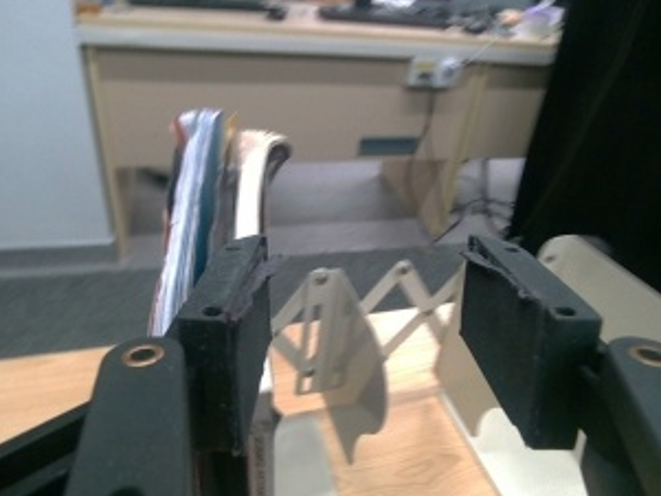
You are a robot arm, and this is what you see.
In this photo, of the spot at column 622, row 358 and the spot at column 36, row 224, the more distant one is the spot at column 36, row 224.
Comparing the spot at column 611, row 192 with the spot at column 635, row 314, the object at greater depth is the spot at column 611, row 192.
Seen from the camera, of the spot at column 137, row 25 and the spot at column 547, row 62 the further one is the spot at column 547, row 62.
